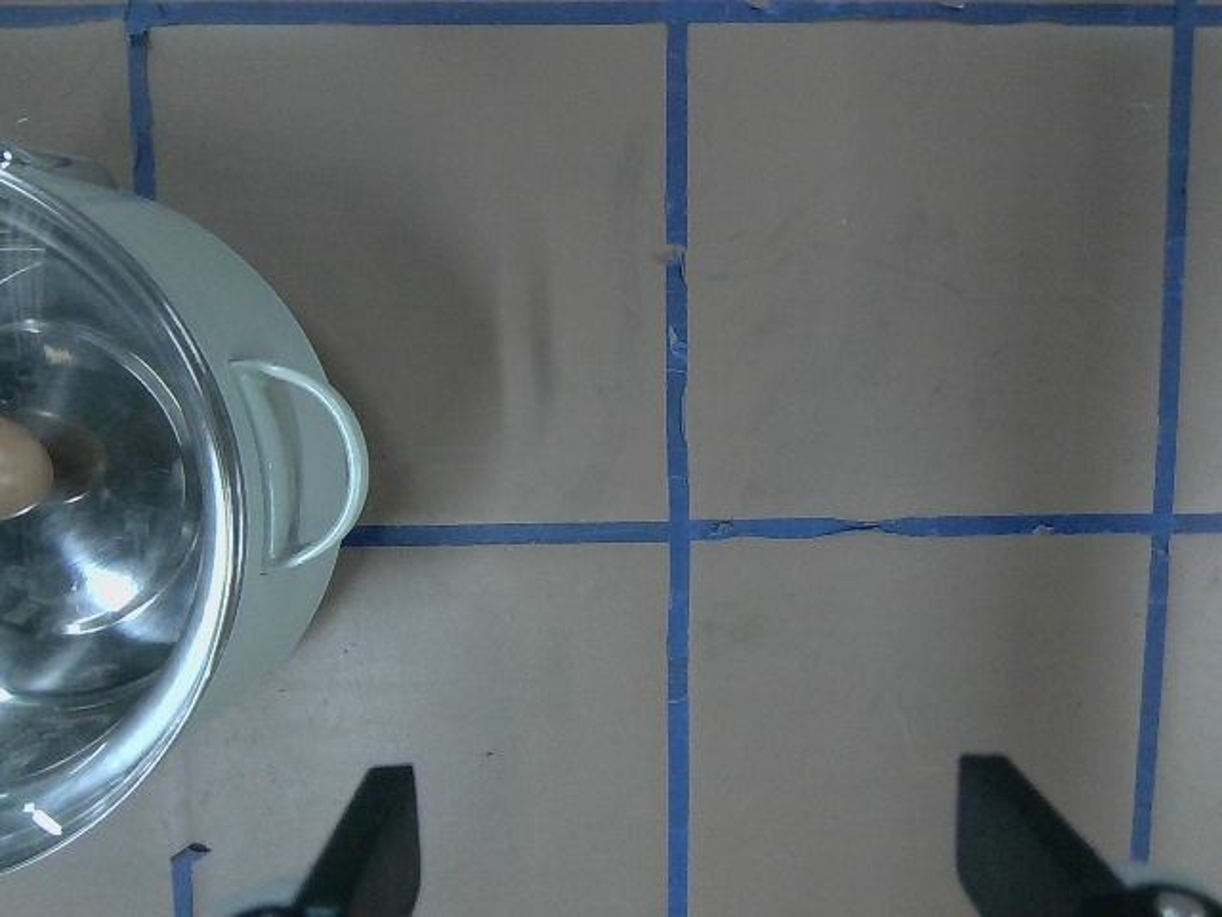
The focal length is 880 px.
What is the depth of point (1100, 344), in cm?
41.5
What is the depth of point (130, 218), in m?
0.31
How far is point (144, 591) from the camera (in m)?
0.37
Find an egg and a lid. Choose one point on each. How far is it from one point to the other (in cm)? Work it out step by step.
Egg: at (27, 476), depth: about 33.8 cm
Lid: at (117, 469), depth: about 37.2 cm
Offset across the image: about 1.5 cm
Depth offset = 37.2 - 33.8 = 3.4 cm
Distance = sqrt(offset across the image^2 + depth offset^2) = sqrt(1.5^2 + 3.4^2) = 3.7 cm
